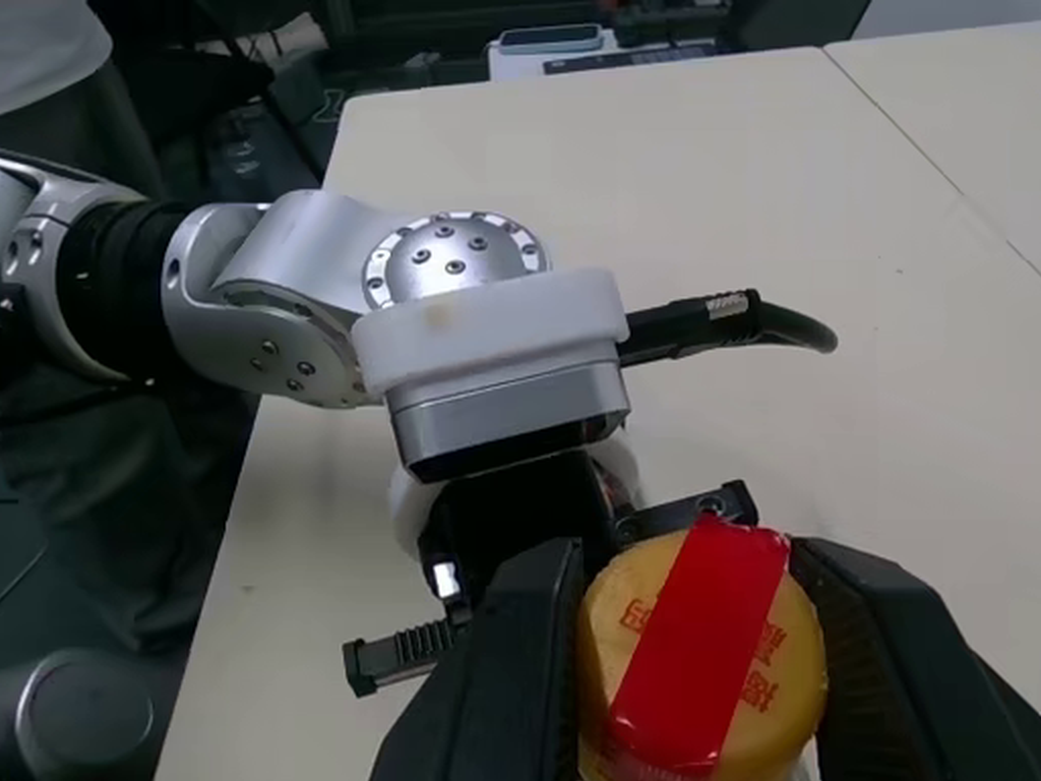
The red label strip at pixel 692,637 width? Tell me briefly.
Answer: Approximately 11 mm.
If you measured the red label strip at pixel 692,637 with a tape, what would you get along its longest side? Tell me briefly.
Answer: close to 26 mm
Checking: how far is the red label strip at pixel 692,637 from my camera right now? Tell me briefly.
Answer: 79 mm.
